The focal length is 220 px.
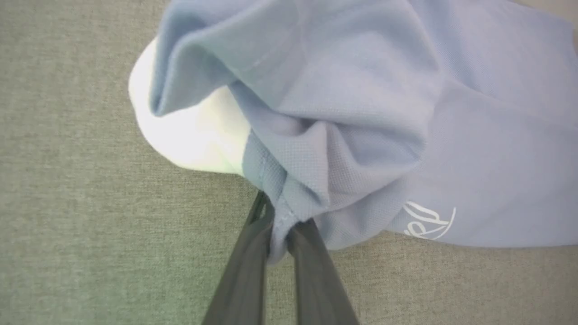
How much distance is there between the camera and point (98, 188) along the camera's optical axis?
0.336 ft

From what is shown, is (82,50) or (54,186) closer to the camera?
(54,186)

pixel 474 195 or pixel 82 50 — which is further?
pixel 474 195

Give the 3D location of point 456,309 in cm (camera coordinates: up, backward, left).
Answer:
(-9.8, -13.5, -10.9)

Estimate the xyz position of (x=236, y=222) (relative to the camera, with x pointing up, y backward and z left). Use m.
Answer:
(-0.034, -0.114, 0.026)

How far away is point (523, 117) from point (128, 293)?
0.300 m

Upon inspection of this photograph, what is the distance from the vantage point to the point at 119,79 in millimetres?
118

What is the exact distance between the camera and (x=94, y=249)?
0.315ft

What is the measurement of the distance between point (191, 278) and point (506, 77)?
0.282 m

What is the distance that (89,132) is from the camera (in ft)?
0.352

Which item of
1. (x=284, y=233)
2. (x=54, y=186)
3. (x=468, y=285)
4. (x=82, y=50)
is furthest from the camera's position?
(x=468, y=285)

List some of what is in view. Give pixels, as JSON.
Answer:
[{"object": "garment", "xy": [361, 112]}, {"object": "small white script logo", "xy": [426, 220]}]

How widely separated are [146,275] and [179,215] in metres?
0.029

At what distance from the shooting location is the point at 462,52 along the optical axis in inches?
6.97

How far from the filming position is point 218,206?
114 millimetres

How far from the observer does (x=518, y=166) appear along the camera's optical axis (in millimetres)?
166

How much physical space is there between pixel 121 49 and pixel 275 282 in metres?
0.155

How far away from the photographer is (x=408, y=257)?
13.3 cm
